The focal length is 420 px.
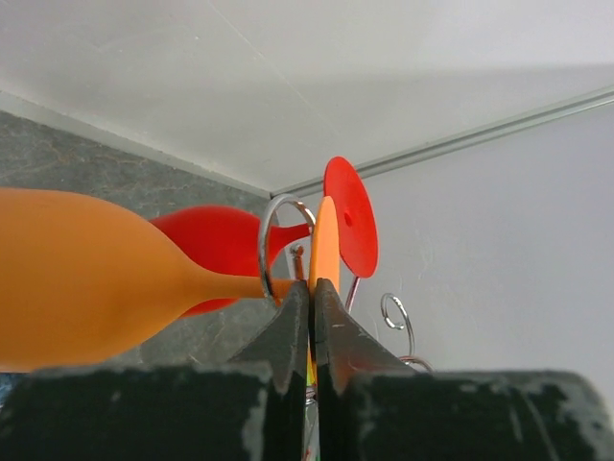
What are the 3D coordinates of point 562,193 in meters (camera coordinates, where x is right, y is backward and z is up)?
(0.517, -0.816, 0.075)

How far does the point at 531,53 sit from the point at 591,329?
0.534m

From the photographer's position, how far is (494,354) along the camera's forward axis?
839mm

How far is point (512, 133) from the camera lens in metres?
0.860

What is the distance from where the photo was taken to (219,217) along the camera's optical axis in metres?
0.286

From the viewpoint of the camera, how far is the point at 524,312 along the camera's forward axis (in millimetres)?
825

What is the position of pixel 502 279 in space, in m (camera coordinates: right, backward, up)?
(0.406, -0.846, -0.103)

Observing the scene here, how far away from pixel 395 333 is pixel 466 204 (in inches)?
12.77

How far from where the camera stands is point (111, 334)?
13.3 centimetres

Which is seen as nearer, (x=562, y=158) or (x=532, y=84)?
(x=532, y=84)

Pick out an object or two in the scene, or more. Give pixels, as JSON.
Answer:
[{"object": "orange glass", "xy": [32, 279]}]

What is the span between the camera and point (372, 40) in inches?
19.89

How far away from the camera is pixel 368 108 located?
0.680 m

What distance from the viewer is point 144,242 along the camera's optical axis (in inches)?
5.53

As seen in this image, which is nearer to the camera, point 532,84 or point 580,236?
point 532,84

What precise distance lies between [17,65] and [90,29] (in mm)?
94

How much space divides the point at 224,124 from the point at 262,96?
0.093 metres

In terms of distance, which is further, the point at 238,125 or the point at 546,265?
the point at 546,265
